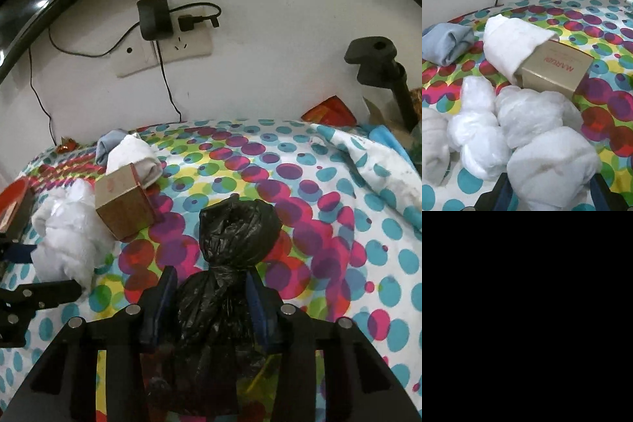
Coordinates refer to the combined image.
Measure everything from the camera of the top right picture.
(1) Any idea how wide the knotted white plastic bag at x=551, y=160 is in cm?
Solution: 5.5 cm.
